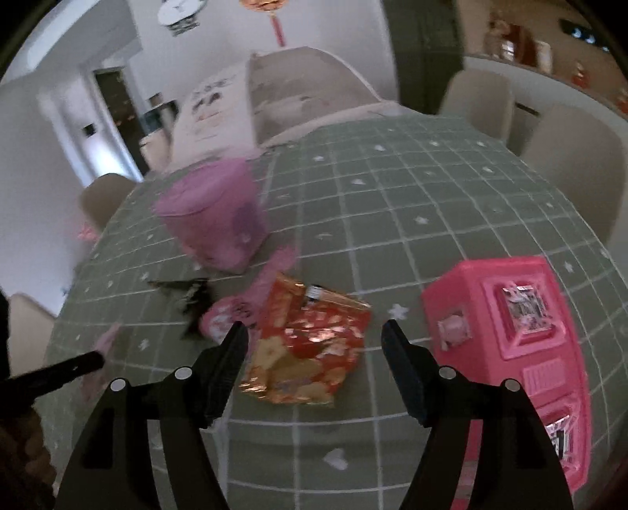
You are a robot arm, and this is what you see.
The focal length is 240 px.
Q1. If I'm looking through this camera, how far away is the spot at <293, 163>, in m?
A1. 0.368

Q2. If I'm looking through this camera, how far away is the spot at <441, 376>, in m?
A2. 0.069

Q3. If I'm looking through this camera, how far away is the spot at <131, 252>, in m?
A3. 0.320

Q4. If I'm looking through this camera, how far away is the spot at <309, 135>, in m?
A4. 0.455

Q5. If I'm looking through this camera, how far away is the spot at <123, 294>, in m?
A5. 0.254

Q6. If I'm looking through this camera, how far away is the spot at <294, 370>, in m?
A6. 0.135

